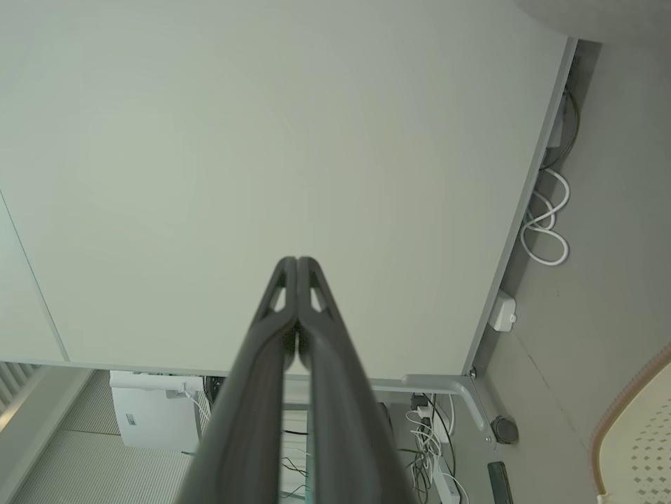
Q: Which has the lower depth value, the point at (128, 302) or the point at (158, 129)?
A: the point at (158, 129)
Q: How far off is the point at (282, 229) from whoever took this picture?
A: approximately 754 millimetres
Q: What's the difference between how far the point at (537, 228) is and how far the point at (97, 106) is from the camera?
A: approximately 204 millimetres
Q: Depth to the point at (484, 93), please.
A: approximately 639 millimetres
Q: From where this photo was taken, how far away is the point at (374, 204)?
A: approximately 734 millimetres
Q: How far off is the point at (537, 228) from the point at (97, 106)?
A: approximately 947 millimetres
